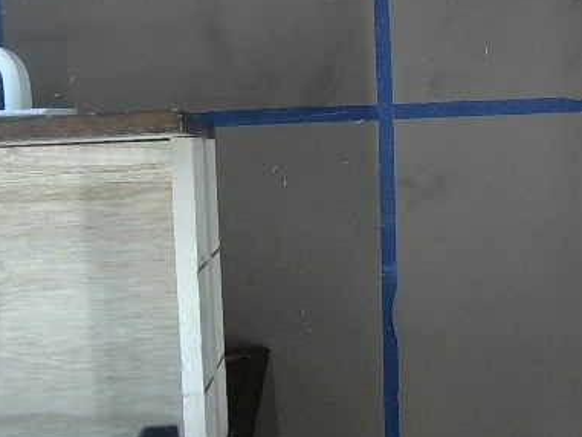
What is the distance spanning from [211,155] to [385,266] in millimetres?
171

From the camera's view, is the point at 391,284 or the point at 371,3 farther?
the point at 391,284

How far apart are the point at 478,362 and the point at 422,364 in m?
0.038

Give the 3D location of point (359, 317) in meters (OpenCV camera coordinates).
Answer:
(0.046, 0.065, 0.474)

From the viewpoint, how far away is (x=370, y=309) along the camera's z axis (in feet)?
1.551

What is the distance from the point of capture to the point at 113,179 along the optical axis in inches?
13.53

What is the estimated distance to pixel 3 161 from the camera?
1.011 ft

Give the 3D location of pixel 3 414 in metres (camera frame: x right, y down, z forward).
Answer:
(-0.139, 0.095, 0.359)

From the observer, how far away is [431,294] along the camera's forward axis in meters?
0.469

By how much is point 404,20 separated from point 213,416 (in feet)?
0.859

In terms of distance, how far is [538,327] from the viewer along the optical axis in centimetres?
47.1

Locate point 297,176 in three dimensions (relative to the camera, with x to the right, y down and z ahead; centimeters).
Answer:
(0.4, -2.7, 45.9)

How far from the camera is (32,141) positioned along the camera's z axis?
280 millimetres

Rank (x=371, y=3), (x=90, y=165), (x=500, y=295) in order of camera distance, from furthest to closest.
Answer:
(x=500, y=295) → (x=371, y=3) → (x=90, y=165)

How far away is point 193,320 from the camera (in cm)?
30.1

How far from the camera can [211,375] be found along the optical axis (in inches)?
12.90

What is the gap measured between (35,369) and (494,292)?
282mm

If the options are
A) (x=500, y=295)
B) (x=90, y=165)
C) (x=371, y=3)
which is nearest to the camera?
(x=90, y=165)

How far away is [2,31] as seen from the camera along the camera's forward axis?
0.450m

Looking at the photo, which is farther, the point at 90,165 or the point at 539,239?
the point at 539,239

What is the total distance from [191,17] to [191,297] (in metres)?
0.214

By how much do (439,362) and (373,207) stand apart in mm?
115
